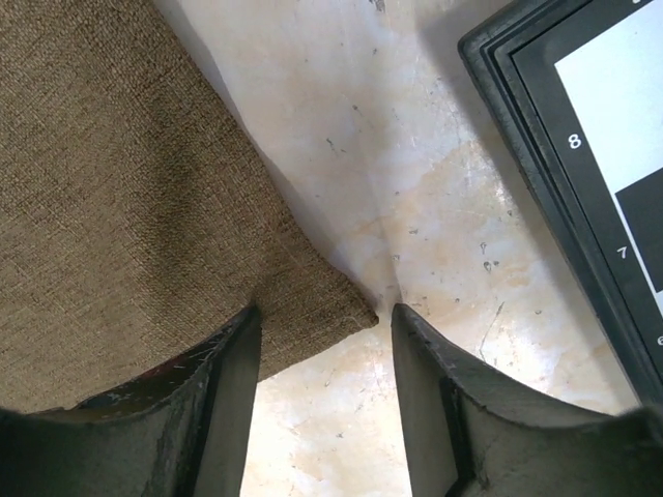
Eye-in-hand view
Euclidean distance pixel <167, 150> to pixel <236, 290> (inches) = 1.9
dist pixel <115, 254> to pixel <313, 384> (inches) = 3.2
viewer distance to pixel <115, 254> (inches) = 5.6
